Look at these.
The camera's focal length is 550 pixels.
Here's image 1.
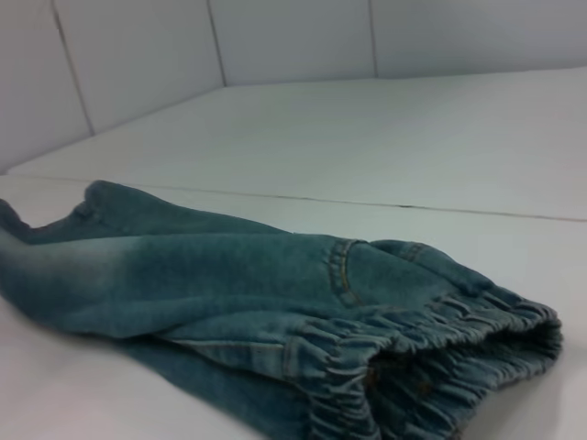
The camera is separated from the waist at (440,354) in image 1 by 0.267m.
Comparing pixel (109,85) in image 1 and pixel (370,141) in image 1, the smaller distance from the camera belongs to pixel (370,141) in image 1.
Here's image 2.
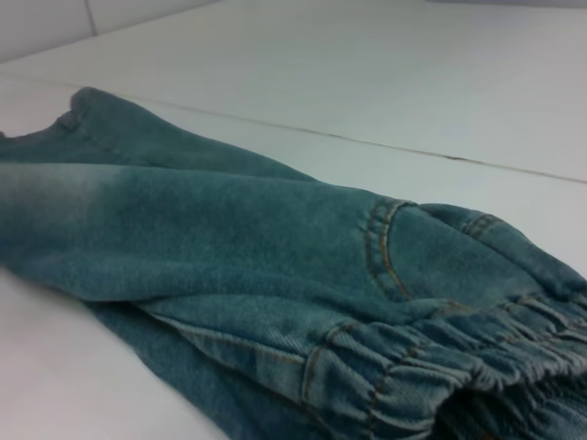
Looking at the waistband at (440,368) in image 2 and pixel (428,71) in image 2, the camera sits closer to the waistband at (440,368) in image 2.
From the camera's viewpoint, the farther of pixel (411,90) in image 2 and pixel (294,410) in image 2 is pixel (411,90) in image 2.
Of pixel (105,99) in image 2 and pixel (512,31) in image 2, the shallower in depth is pixel (105,99) in image 2.
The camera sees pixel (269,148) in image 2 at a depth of 0.468m.
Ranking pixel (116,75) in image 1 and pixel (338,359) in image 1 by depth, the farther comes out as pixel (116,75) in image 1.
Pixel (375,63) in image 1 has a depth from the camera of 1.067m.
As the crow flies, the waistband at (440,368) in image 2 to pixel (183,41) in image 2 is 0.775m.
